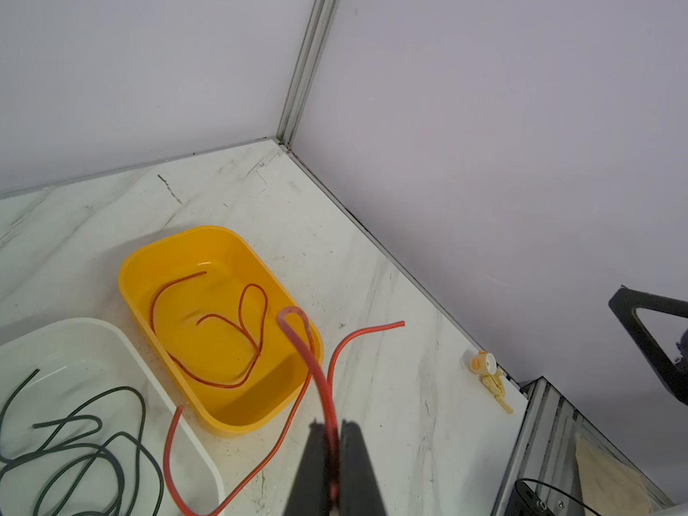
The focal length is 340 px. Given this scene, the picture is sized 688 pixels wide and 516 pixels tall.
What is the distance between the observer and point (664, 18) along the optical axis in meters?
0.399

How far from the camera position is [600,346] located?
1.904 ft

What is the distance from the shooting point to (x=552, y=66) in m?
0.478

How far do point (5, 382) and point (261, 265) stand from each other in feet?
0.891

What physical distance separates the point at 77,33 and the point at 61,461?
1.456ft

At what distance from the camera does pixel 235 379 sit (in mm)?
426

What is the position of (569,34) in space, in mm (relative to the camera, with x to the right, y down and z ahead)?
(297, -276, 454)

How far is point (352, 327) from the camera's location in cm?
55.3

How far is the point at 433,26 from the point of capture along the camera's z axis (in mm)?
550

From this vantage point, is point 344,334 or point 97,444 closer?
point 97,444

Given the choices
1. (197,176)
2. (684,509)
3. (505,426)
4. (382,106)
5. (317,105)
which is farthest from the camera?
(317,105)

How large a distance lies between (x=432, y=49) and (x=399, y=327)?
435mm

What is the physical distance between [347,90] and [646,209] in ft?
1.715

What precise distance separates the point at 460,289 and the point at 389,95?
0.379m

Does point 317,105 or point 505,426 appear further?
point 317,105

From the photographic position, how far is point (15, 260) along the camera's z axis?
16.00 inches

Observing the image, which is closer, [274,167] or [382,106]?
[382,106]

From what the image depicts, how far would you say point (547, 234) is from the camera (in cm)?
56.3

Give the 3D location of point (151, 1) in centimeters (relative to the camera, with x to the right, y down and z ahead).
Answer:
(-25.2, -31.4, 43.8)

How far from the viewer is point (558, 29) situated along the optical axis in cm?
45.9

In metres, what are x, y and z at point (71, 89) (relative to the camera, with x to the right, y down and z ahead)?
(-0.358, -0.207, 0.441)

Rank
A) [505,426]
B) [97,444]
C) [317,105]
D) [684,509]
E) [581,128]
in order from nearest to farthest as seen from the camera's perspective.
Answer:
1. [97,444]
2. [684,509]
3. [581,128]
4. [505,426]
5. [317,105]

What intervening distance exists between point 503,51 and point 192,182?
53.2cm
